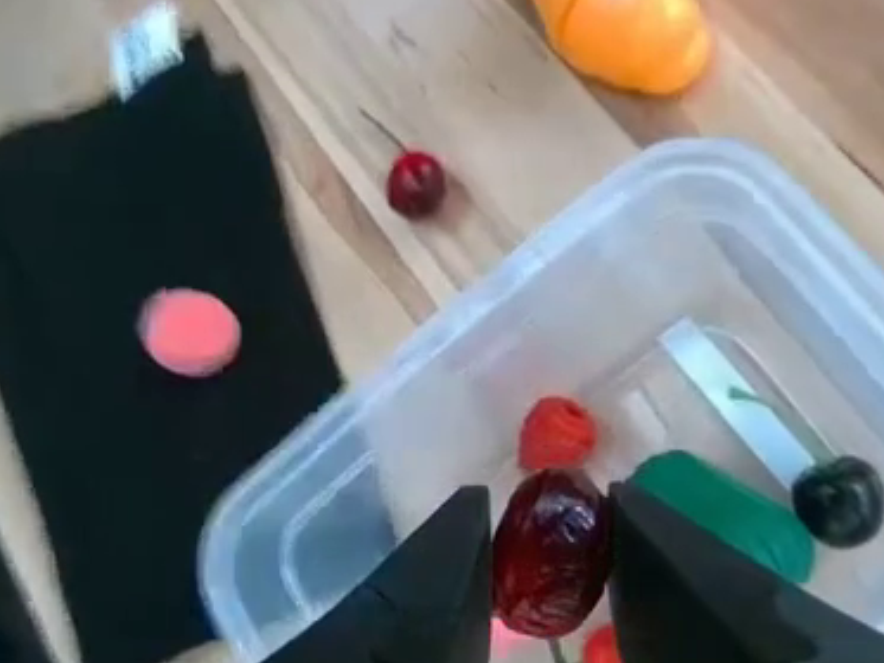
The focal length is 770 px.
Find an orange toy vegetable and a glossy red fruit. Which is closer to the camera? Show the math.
Orange toy vegetable: pixel (624, 20), depth: about 23.7 cm
Glossy red fruit: pixel (551, 550), depth: about 9.8 cm
Compare the depths: 9.8 < 23.7
Answer: glossy red fruit
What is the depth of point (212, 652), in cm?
29.4
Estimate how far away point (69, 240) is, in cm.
31.5
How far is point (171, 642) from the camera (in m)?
0.29
